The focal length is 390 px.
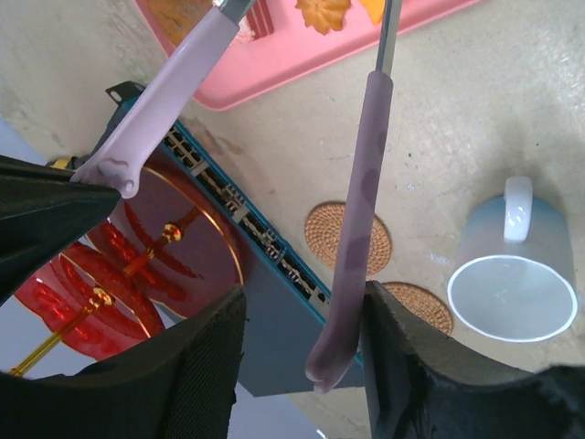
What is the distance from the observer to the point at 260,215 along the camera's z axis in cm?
46.9

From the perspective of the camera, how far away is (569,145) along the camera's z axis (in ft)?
0.89

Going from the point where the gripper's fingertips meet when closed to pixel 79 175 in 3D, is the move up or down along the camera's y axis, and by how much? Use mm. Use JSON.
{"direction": "up", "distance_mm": 44}

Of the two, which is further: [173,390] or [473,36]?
[473,36]

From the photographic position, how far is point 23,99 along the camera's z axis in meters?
0.56

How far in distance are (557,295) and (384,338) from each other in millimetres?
248

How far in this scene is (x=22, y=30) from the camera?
0.48 m

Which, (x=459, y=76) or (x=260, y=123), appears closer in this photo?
(x=459, y=76)

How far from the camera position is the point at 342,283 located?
12.2 centimetres

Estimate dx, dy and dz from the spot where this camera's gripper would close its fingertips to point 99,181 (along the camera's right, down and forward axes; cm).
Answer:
(-8.6, -4.2, 2.4)

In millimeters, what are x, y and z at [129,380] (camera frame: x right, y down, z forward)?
(-26, 25, 64)

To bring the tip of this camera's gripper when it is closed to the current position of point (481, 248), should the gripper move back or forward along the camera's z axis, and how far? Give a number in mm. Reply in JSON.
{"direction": "forward", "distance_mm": 120}

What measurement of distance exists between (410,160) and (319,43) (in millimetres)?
124

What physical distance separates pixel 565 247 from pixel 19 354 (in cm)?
66.3

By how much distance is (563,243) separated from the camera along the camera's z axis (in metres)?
0.27

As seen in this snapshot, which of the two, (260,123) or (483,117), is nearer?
(483,117)

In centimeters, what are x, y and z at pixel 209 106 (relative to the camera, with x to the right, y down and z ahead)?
(-8.2, -11.3, 40.3)

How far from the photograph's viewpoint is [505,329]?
29.3 cm

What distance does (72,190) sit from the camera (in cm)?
15.4

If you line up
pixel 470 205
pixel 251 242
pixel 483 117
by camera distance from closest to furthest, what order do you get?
pixel 483 117, pixel 470 205, pixel 251 242

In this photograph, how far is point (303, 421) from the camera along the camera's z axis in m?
0.79

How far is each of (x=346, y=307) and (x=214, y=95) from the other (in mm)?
329

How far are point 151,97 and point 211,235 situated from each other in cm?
30.0

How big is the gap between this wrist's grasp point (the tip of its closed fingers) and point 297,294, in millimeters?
319

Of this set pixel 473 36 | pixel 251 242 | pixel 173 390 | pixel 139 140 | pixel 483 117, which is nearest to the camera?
pixel 173 390

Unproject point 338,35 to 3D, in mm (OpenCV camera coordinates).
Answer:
(37, -144, 305)

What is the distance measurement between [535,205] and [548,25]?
0.13 m
